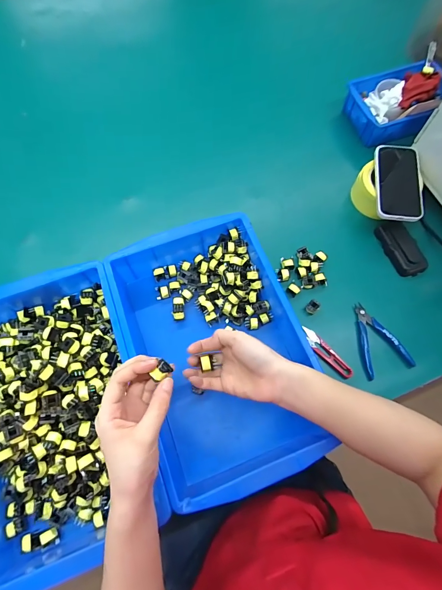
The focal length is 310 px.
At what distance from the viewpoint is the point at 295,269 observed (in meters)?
0.54

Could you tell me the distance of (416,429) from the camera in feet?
1.14

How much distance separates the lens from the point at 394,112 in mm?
603

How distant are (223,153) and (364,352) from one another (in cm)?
53.0

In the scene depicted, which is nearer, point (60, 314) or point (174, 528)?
point (60, 314)

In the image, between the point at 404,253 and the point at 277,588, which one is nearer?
the point at 277,588

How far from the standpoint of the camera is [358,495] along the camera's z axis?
2.057 ft

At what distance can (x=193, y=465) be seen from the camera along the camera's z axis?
44.5 cm

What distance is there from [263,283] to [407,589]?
35.3cm

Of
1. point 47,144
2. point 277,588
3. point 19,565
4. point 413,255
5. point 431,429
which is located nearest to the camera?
point 277,588

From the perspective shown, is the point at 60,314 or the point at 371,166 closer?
the point at 60,314

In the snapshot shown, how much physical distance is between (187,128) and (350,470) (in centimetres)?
81.3

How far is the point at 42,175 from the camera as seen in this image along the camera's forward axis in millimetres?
692

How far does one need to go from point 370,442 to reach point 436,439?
67mm

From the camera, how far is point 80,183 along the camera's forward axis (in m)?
0.72

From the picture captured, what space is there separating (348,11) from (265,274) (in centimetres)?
78.5

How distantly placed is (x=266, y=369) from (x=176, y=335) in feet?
0.68

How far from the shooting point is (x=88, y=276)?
1.561ft

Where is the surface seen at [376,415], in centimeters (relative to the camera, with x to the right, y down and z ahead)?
(17.5, 13.6, 35.4)

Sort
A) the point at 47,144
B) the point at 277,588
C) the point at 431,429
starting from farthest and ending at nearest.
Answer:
1. the point at 47,144
2. the point at 431,429
3. the point at 277,588

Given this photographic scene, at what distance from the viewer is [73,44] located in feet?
2.31

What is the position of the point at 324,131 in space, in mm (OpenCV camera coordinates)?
(225, -354, 682)

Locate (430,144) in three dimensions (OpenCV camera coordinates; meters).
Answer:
(0.340, -0.245, 0.512)
